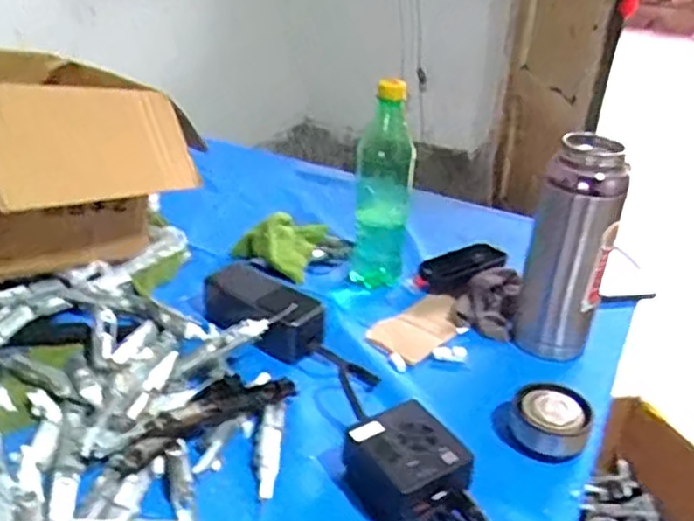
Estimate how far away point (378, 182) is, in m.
0.730
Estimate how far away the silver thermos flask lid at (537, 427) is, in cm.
59.4
